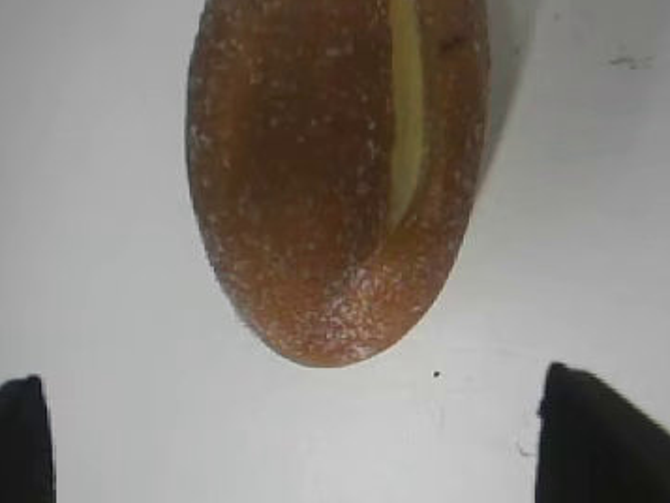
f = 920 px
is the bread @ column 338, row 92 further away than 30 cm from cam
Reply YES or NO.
NO.
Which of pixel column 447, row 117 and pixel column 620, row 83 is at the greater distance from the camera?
Pixel column 620, row 83.
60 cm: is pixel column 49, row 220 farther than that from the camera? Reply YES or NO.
NO.
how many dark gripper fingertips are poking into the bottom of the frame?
two
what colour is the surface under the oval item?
white / light grey
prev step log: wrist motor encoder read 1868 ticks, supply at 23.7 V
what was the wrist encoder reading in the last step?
1868 ticks
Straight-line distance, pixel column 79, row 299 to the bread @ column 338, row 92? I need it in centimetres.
~11.9 cm.
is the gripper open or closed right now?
The gripper is open, with its fingers wide apart.
